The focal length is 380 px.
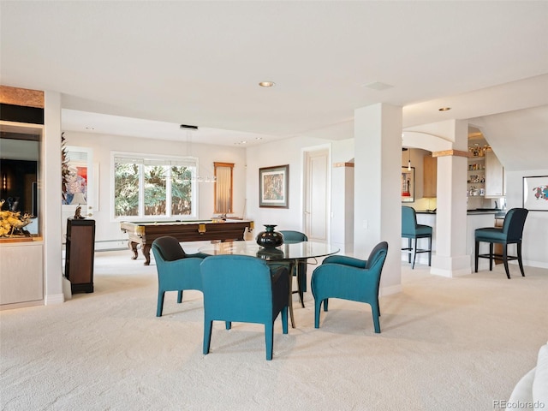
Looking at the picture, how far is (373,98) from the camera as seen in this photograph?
4.52m

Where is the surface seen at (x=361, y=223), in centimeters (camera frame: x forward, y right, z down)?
(496, 114, 24)

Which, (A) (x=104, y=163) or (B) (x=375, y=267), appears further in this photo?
(A) (x=104, y=163)

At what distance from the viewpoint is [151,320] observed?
150 inches

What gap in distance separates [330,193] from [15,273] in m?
5.89

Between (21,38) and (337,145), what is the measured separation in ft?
20.1

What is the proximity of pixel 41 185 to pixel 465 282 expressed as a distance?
5.79 meters

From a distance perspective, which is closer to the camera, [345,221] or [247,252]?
[247,252]

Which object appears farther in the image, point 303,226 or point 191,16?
point 303,226

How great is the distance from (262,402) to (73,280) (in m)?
3.54

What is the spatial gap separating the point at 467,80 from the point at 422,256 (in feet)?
13.3

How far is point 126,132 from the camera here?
8.55 m

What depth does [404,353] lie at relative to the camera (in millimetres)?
3039

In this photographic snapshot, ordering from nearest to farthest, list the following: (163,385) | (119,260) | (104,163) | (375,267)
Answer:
(163,385) → (375,267) → (119,260) → (104,163)

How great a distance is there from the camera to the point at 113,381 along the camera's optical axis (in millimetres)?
2551

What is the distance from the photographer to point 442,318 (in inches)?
155

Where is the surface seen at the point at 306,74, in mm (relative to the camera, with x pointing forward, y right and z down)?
(3711, 319, -1264)

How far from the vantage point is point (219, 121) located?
19.6 feet

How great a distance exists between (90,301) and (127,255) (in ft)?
11.5

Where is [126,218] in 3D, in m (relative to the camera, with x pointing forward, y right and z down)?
(9.11, -3.51, 0.32)

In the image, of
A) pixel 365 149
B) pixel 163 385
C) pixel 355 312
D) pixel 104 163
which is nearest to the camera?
pixel 163 385

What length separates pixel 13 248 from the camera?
4.23 metres

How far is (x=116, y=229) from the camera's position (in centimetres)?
896
